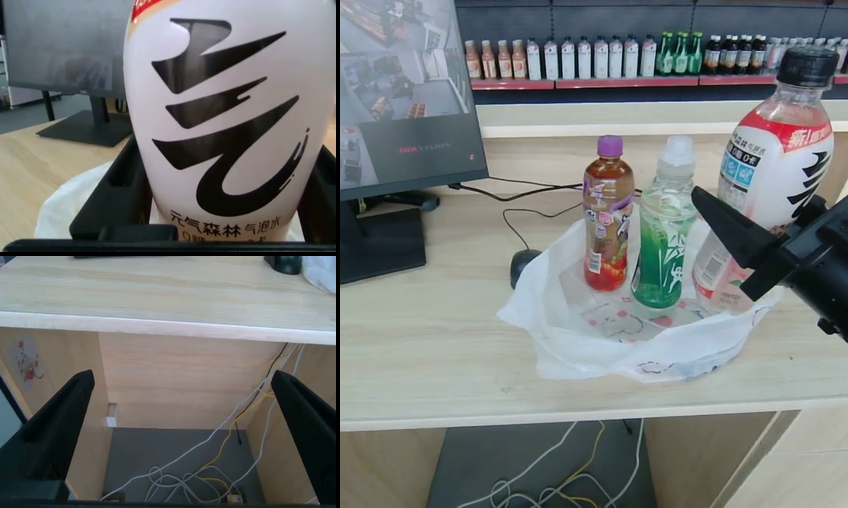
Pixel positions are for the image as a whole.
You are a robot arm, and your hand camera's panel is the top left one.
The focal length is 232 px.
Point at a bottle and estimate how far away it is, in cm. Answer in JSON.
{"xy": [232, 119], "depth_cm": 5.8}
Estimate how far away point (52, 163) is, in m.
0.473
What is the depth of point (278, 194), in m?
0.072
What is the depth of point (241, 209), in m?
0.073
